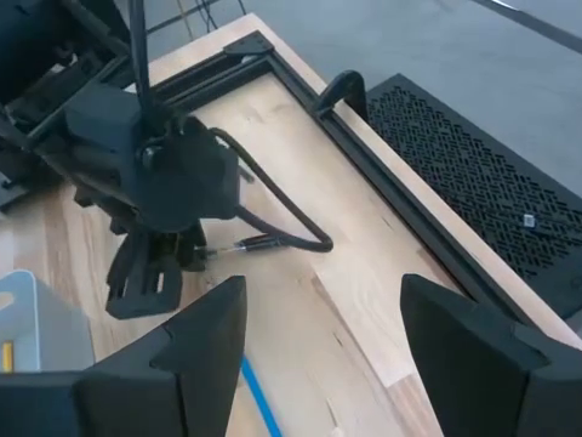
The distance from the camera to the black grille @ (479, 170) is 0.71m.
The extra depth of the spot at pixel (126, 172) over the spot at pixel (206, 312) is 0.12m.
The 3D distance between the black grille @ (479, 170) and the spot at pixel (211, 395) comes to 0.74m.
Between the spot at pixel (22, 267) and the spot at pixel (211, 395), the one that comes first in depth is the spot at pixel (211, 395).
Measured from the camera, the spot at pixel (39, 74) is 0.21m away.
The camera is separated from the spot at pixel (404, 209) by 0.37m.
